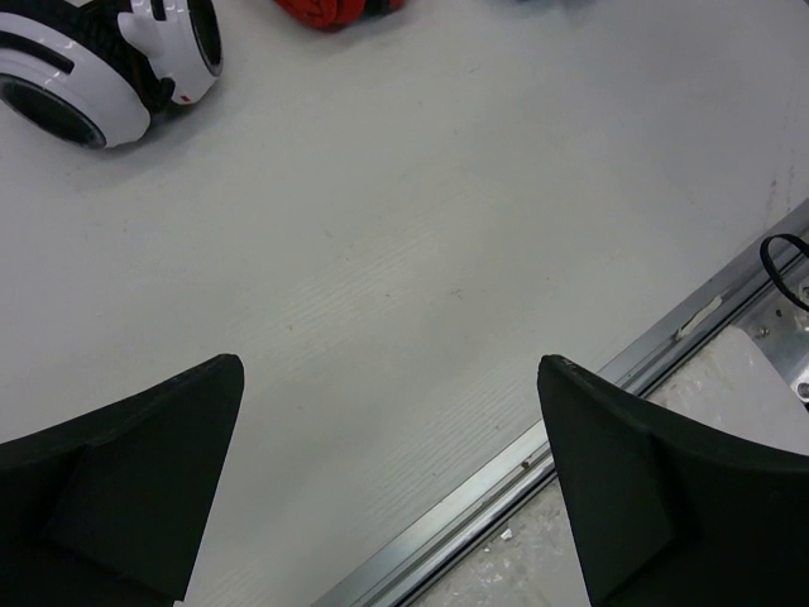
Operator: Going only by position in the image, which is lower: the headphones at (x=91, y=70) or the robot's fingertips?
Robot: In the image, the robot's fingertips appear lower than the headphones at (x=91, y=70).
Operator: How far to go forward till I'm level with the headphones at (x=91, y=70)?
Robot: Roughly 20.9 cm ahead of the tips.
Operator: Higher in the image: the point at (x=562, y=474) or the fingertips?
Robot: The fingertips are higher in the image.
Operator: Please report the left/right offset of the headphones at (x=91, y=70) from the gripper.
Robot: 18.0 cm to the left.
